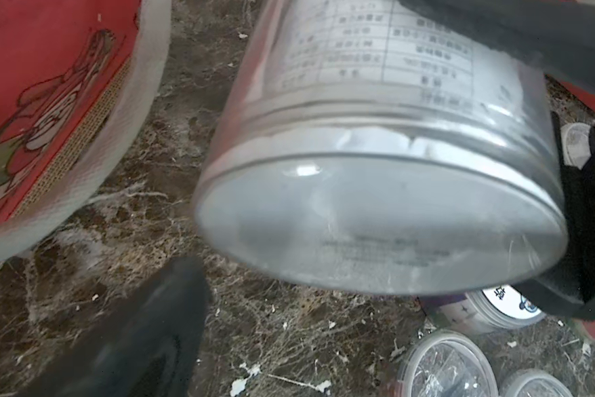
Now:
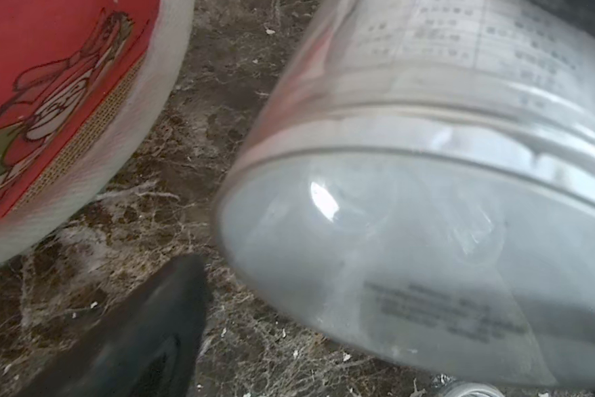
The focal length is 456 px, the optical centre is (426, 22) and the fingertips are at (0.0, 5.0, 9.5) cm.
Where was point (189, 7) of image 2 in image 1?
[166, 21]
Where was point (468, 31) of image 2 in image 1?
[379, 36]
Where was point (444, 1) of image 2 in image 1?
[358, 10]
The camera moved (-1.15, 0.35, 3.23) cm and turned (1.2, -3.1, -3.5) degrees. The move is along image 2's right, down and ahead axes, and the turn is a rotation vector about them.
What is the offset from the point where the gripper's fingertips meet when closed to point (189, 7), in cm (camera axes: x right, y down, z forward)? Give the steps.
Same point in image 1: (166, 21)
Lens distortion: small
Corrected for the turn = (166, 21) rotated by (-1.2, 3.1, 3.5) degrees = (198, 16)
Disparity in x = 198 - 189 = 9 px, too small to triangulate
Depth by eye ≈ 21.6 cm
Right of the camera = (x - centre x) · depth / focal length = (189 - 426) · 21.6 / 456 = -11.2 cm
Down from the camera = (y - centre y) · depth / focal length = (7 - 22) · 21.6 / 456 = -0.7 cm
From the fingertips = (right, down, depth) - fingertips = (-11.2, -0.7, 21.6) - (0.0, 5.0, 9.5) = (-11.2, -5.7, 12.1) cm
Between the fingers? no
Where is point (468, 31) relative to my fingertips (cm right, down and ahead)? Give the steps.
Same point in image 1: (379, 36)
Lens distortion: small
Corrected for the turn = (379, 36) rotated by (-1.2, 3.1, 3.5) degrees = (403, 43)
Disparity in x = 403 - 468 = -65 px
Pixels from centre = 403 - 426 = -23 px
Depth = (focal length · move right - pixels from centre · move ahead) / disparity = (456 · (-1.15) - (-23) · 3.23) / (-65) = (-524.4 - (-74.29)) / (-65) = -450.11 / (-65) = 6.9 cm
Right of the camera = (x - centre x) · depth / focal length = (468 - 426) · 6.9 / 456 = 0.6 cm
Down from the camera = (y - centre y) · depth / focal length = (31 - 22) · 6.9 / 456 = 0.1 cm
From the fingertips = (right, down, depth) - fingertips = (0.6, 0.1, 6.9) - (0.0, 5.0, 9.5) = (0.6, -4.9, -2.6) cm
Between the fingers? no
